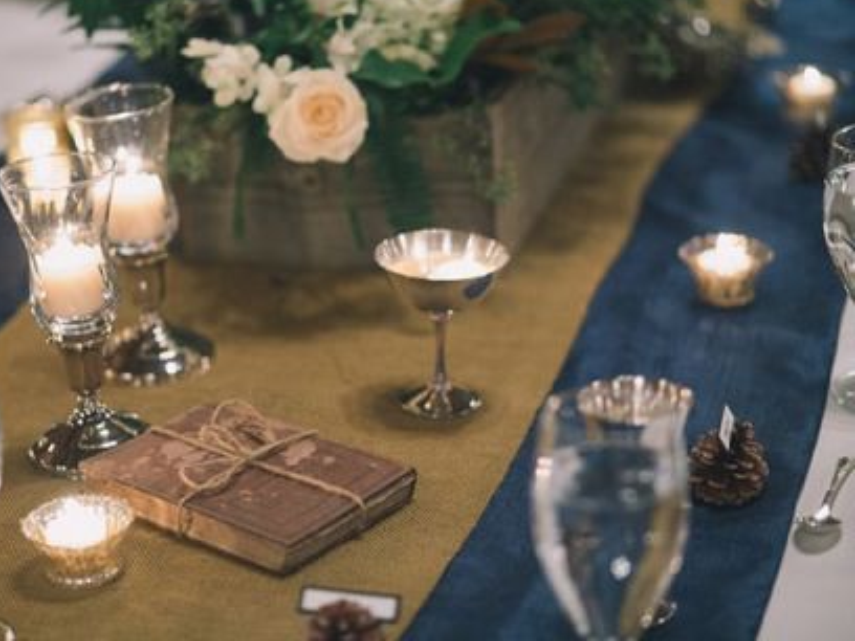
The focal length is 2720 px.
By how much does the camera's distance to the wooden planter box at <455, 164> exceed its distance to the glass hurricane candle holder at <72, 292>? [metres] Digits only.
0.25

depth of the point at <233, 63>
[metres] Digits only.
1.81

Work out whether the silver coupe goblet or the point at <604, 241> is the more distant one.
point at <604, 241>

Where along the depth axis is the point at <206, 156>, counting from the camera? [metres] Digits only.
1.90

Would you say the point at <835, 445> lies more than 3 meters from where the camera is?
No.

